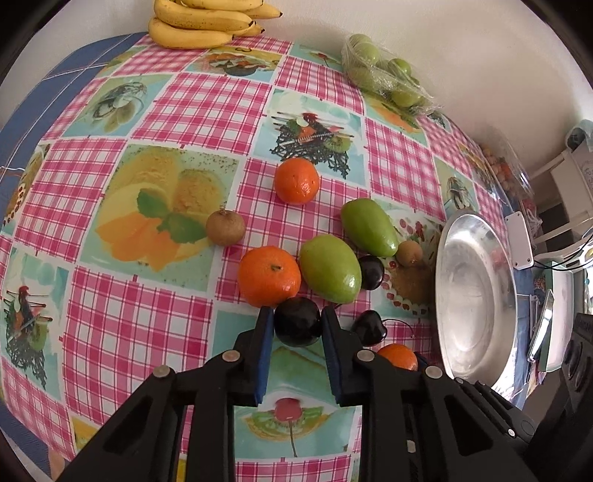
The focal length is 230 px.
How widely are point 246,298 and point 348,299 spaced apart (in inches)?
2.73

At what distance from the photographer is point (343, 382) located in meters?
0.066

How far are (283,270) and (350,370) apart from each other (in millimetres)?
73

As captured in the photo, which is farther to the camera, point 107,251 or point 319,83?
point 319,83

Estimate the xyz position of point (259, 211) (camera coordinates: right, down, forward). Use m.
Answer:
(-0.029, -0.023, 0.176)

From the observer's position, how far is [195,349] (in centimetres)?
12.9

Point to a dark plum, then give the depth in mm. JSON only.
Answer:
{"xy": [298, 328], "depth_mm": 111}

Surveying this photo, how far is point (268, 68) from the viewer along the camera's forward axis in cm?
24.8

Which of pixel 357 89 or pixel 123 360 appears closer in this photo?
pixel 123 360

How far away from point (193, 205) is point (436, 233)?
256mm

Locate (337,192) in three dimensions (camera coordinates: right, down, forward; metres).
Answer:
(0.037, -0.045, 0.205)

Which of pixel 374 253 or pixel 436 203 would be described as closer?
pixel 374 253

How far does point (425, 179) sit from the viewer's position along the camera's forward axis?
261 millimetres

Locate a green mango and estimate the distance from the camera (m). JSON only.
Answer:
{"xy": [330, 269], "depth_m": 0.144}

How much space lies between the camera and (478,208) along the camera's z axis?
0.297 meters

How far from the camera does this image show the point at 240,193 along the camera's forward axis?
17.7cm

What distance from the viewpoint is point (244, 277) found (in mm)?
129

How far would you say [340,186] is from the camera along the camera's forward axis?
0.209m

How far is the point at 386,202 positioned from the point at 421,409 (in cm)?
19.9
